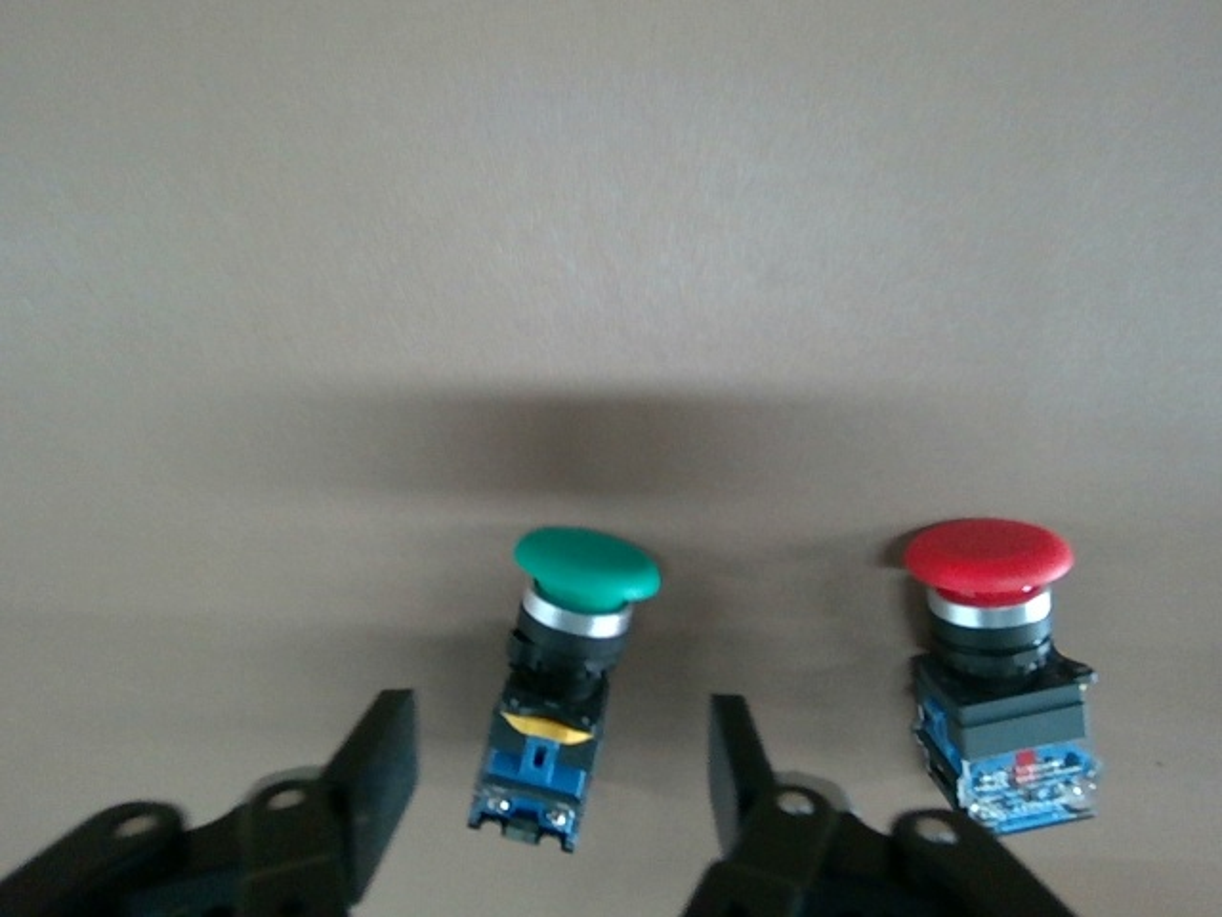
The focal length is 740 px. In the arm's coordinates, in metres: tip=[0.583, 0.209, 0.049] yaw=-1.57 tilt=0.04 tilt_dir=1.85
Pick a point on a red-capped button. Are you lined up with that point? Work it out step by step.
Red-capped button: pixel (982, 562)
Spot straight below the gripper: (577, 677)
Error right in the image ≈ 0.102 m
Error up in the image ≈ 0.030 m
Image right, in the arm's axes = (cos(yaw), sin(yaw)) = (cos(-1.57), sin(-1.57)) = (0.001, -1.000)
Image up, in the arm's axes = (-sin(yaw), cos(yaw)) = (1.000, 0.001)
Move = error right × image right + error up × image up = 0.102 × (0.001, -1.000) + 0.030 × (1.000, 0.001) = (0.030, -0.102) m
Goal = tip + move = (0.583, 0.209) + (0.030, -0.102) = (0.613, 0.107) m
Distance to move = √(0.030² + (-0.102)²) = 0.106 m
Lined up (within 0.02 m)? 0.106 ≥ 0.02, so no
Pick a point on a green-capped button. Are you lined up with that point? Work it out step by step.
Green-capped button: pixel (587, 572)
Spot straight below the gripper: (577, 677)
Error right in the image ≈ 0.002 m
Error up in the image ≈ 0.027 m
Image right, in the arm's axes = (cos(yaw), sin(yaw)) = (cos(-1.57), sin(-1.57)) = (0.001, -1.000)
Image up, in the arm's axes = (-sin(yaw), cos(yaw)) = (1.000, 0.001)
Move = error right × image right + error up × image up = 0.002 × (0.001, -1.000) + 0.027 × (1.000, 0.001) = (0.027, -0.002) m
Goal = tip + move = (0.583, 0.209) + (0.027, -0.002) = (0.610, 0.207) m
Distance to move = √(0.027² + (-0.002)²) = 0.027 m
Lined up (within 0.02 m)? 0.027 ≥ 0.02, so no
